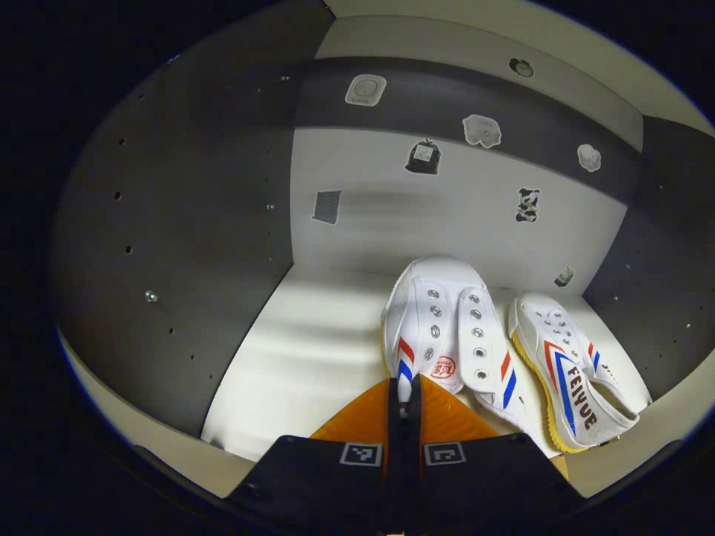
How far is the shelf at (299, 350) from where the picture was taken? It's 206 millimeters away.
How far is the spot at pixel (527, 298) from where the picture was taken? It's 229 millimeters away.
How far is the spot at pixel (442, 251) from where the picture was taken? It's 286 millimeters away.
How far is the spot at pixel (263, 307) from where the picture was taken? It's 249 millimeters away.
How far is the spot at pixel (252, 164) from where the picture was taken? It's 174 millimeters away.
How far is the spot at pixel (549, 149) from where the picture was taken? It's 180 millimeters away.
